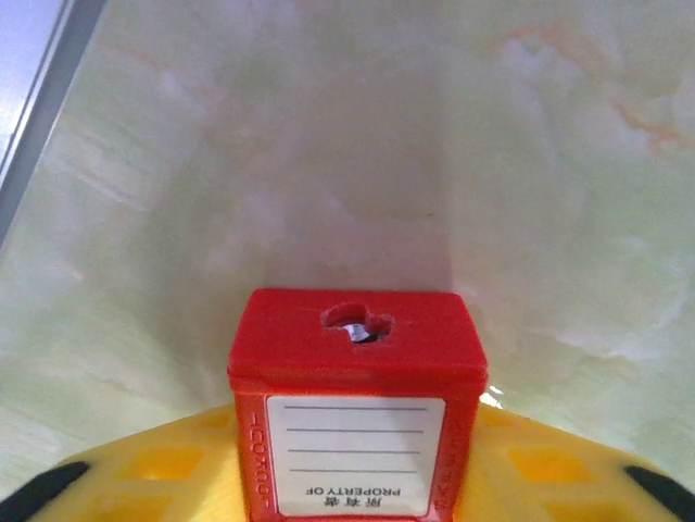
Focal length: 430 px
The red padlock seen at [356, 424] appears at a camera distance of 0.07 m.
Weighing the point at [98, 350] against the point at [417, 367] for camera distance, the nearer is the point at [417, 367].
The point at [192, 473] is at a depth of 0.06 m.
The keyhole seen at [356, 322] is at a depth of 0.07 m.
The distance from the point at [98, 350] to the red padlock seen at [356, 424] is 0.06 m.
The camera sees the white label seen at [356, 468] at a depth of 0.07 m.
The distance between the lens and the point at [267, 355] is 0.06 m.
